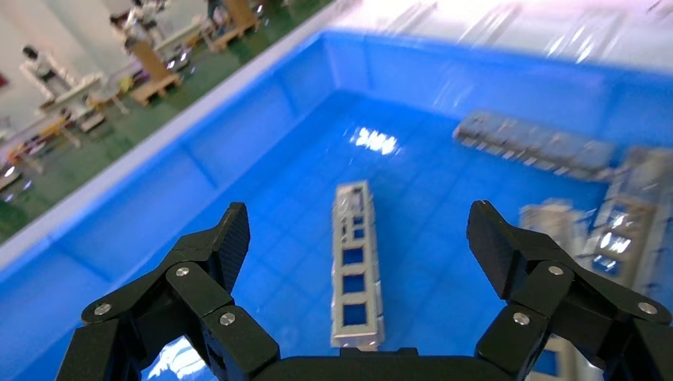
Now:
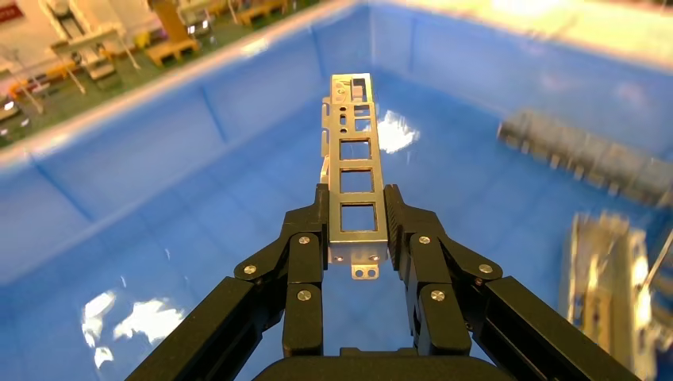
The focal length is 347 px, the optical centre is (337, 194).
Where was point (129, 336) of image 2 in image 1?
[161, 373]
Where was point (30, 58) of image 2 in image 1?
[22, 122]
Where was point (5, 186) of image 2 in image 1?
[35, 265]
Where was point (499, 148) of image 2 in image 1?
[458, 148]
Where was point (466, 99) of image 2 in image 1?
[425, 107]
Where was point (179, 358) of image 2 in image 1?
on the gripper
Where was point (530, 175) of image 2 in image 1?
[488, 169]
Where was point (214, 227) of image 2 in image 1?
hidden
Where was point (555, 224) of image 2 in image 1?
[513, 211]
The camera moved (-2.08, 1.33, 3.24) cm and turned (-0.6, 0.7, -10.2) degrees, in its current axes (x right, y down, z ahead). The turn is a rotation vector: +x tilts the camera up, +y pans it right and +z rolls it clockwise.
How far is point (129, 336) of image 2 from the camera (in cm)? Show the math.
In image 1: (161, 373)
Lens distortion: small
Without the rotation = (161, 373) rotated by (0.6, -0.7, 10.2) degrees = (128, 335)
Parallax in x = 128 - 129 = -1 px, too small to triangulate
Depth ≈ 20.6 cm
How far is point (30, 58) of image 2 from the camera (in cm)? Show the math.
In image 1: (22, 122)
Lens distortion: small
Without the rotation = (22, 122) rotated by (0.6, -0.7, 10.2) degrees = (32, 62)
Parallax in y = 62 - 58 = 4 px, too small to triangulate
Depth ≈ 316.6 cm
